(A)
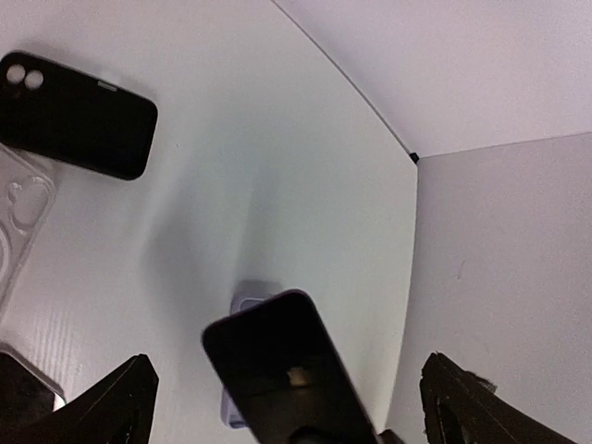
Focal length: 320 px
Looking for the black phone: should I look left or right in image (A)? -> Left
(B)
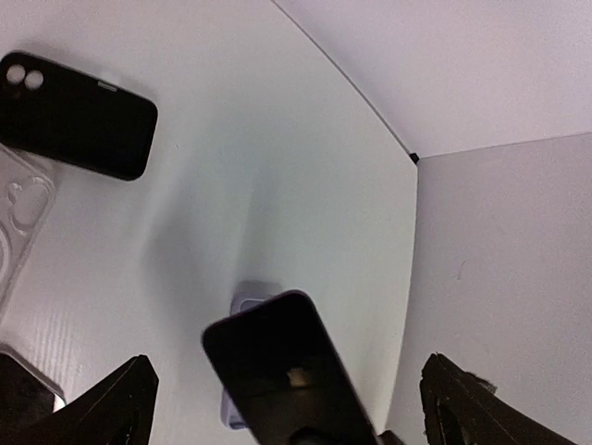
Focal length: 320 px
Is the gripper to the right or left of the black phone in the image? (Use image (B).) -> Right
